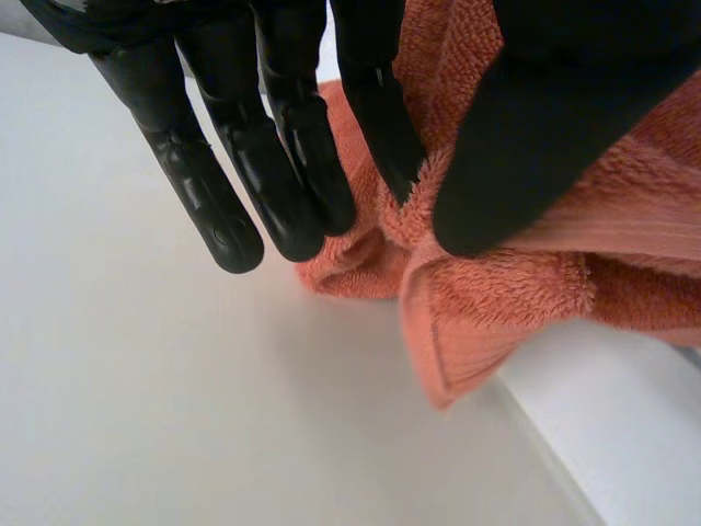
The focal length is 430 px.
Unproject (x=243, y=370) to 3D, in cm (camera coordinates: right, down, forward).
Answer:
(-5.9, 5.7, 23.5)

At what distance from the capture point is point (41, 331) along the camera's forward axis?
0.738 ft

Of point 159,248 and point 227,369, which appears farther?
point 159,248

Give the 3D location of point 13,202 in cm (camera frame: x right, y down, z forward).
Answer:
(-22.6, -4.3, 28.5)

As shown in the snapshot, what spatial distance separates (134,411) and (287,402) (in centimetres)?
7.4

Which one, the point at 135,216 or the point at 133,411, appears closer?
the point at 133,411

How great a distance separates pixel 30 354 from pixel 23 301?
3.7 centimetres

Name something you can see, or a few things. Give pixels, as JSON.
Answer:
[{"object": "orange towel", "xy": [526, 285]}]

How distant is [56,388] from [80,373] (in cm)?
1.2

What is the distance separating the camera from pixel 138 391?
214mm

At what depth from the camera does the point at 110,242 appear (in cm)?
27.9

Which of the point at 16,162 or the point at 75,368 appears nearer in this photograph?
the point at 75,368

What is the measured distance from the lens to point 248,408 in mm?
220

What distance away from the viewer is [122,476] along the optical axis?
0.187 m

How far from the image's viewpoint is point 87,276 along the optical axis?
0.256 metres

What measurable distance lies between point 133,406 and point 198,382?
3.2 centimetres

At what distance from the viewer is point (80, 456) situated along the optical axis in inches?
7.42

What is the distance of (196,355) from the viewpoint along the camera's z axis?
23.5 cm
